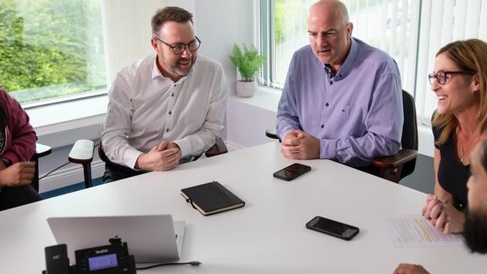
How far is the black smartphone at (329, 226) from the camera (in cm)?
162.0
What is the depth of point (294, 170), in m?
2.076
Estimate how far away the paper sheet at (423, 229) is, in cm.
159.6
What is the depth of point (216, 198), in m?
1.835
